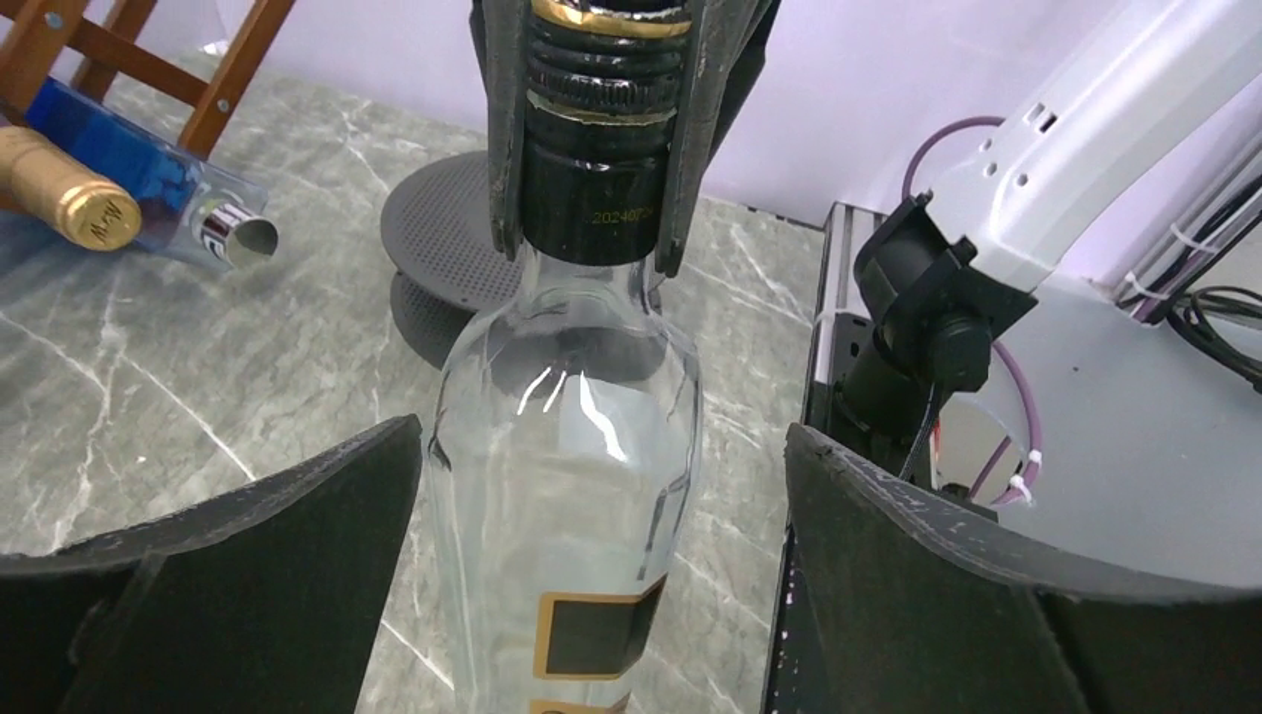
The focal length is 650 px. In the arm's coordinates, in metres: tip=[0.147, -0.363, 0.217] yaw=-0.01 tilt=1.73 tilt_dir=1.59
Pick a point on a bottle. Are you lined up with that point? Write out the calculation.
Bottle: at (54, 186)
Where the gripper would land, going straight down: (603, 436)
Gap right in the picture: about -0.225 m
Gap up in the picture: about 0.136 m
Picture right, in the arm's axes = (cos(yaw), sin(yaw)) = (cos(-0.01), sin(-0.01)) = (1.000, -0.010)
Picture up, in the arm's axes = (-sin(yaw), cos(yaw)) = (0.010, 1.000)
Move = gap right * picture right + gap up * picture up = -0.225 * (1.000, -0.010) + 0.136 * (0.010, 1.000) = (-0.224, 0.138) m
New position = tip + move = (0.147, -0.363) + (-0.224, 0.138) = (-0.077, -0.225) m
Length of the move = sqrt((-0.224)^2 + 0.138^2) = 0.263 m
Lined up (within 0.02 m)? 0.263 >= 0.02, so no
